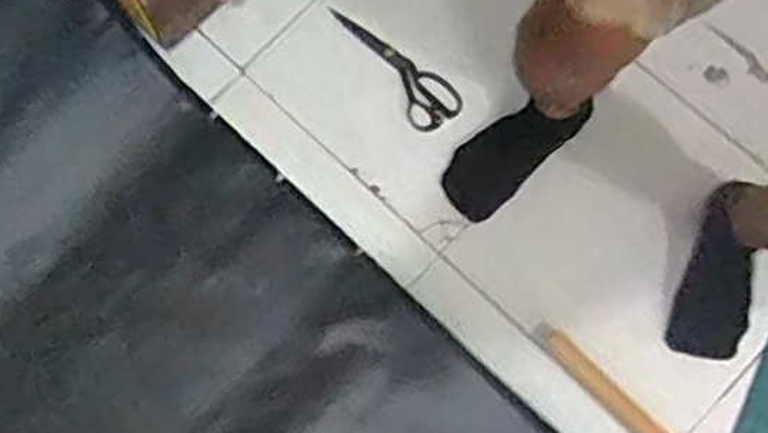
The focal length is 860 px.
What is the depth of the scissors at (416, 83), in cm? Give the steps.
Edges: (334, 10), (423, 133)
True span across the view ≈ 22.5 cm
Span in pixels = √((423 - 334)² + (133 - 10)²) = 152 px
Distance from the camera = focal length · true span / span in pixels = 860 · 22.5 / 152 = 127.3 cm
